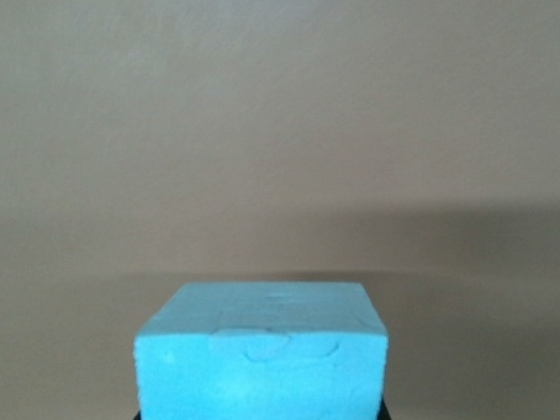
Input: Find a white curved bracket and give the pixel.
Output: white curved bracket not visible
